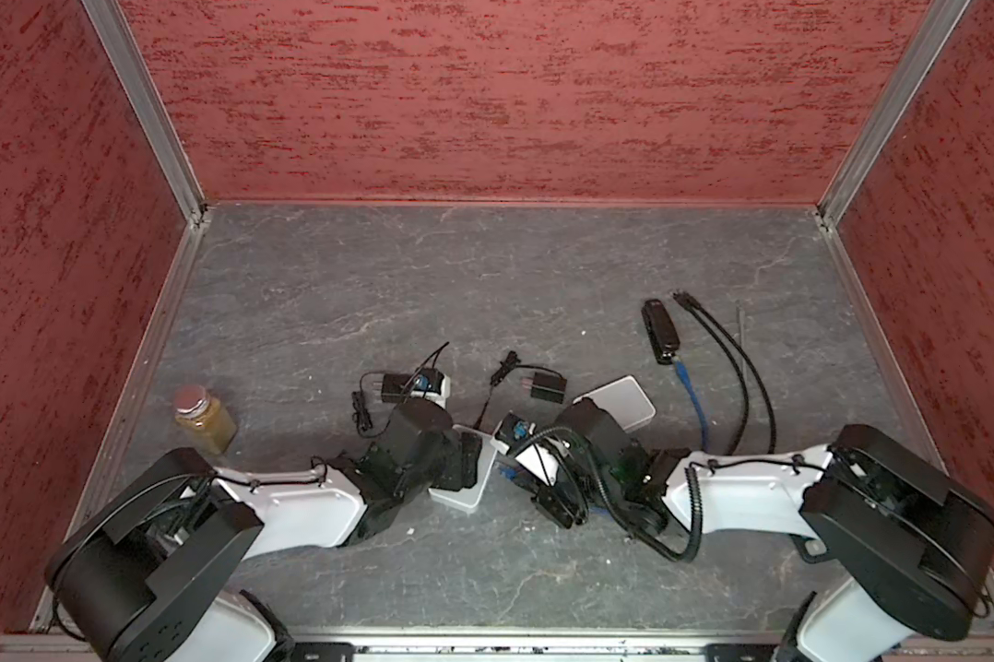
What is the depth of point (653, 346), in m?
1.039
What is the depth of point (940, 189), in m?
0.996
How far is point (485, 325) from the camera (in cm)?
107.2
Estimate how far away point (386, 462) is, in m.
0.710
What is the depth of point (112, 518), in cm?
44.3
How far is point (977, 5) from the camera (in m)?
0.927
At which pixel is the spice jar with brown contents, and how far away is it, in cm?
(207, 419), 86.6 cm
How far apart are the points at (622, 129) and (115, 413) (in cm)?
92.9
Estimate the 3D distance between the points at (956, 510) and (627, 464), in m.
0.303
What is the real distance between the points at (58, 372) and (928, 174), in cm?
128.7
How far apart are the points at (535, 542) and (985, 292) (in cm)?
69.4
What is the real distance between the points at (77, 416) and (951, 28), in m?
1.367
